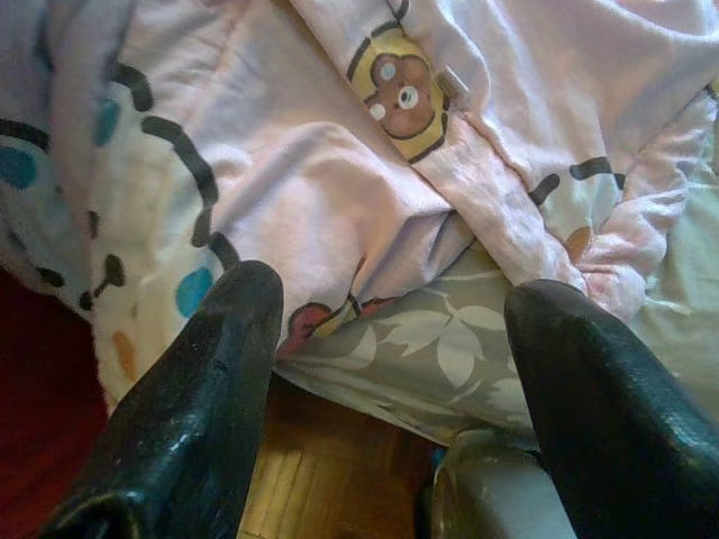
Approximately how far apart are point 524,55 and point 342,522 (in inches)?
23.43

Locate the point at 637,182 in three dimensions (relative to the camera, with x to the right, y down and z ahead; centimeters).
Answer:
(17.3, -5.5, 27.9)

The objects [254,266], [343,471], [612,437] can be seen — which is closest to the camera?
[612,437]

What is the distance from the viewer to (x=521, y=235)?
25.9cm

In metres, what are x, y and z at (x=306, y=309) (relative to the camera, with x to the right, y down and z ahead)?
(-0.030, 0.022, 0.250)

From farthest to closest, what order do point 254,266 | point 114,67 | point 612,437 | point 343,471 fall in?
point 343,471, point 114,67, point 254,266, point 612,437

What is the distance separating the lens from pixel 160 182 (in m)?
0.23

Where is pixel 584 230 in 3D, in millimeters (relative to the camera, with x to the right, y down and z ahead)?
(134, -24, 269)

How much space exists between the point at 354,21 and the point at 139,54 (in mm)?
112

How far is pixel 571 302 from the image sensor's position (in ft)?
0.27

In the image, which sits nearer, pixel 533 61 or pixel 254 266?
pixel 254 266

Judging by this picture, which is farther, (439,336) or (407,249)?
(439,336)

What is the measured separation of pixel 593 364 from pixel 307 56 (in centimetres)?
23.2

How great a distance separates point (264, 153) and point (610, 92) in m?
0.21

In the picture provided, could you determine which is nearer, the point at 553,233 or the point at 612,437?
the point at 612,437

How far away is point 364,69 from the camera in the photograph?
0.25 metres

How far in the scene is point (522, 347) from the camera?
0.310ft

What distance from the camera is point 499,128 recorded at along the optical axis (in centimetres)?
26.3

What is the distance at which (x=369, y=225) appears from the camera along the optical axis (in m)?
0.25

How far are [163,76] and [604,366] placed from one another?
242 mm

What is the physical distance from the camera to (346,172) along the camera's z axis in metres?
0.25

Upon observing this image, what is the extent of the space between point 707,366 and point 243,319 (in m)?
0.31

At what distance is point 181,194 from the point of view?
0.765 feet
